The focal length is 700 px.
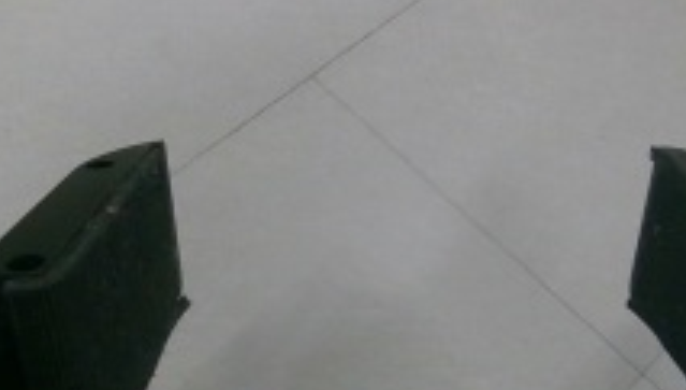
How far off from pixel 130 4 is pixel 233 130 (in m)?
0.045

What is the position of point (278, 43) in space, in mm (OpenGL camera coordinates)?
(-15, 35, -166)

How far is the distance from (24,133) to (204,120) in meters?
0.039

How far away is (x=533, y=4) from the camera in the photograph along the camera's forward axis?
170 millimetres

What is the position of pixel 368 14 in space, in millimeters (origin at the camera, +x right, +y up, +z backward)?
(6, 42, -170)

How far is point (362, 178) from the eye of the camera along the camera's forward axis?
5.80 inches

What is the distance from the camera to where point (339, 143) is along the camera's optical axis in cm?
15.2

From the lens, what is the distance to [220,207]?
144mm

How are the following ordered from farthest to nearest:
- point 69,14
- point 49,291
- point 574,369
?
point 69,14
point 574,369
point 49,291

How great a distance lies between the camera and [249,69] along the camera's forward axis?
16.2 cm

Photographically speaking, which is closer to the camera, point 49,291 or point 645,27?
point 49,291

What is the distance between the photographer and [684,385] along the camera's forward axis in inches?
4.95

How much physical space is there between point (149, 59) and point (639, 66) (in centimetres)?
11.2

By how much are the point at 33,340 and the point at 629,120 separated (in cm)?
12.9

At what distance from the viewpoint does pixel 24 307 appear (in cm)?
7.1

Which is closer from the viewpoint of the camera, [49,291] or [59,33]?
[49,291]

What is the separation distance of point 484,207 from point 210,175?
5.7 cm

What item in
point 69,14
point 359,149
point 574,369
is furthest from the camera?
point 69,14

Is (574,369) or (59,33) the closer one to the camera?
(574,369)

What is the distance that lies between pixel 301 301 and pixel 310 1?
76mm

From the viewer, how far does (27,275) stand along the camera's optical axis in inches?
2.88

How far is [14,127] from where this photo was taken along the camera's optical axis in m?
0.155

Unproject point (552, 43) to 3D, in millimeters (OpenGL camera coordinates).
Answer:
(49, 35, -164)
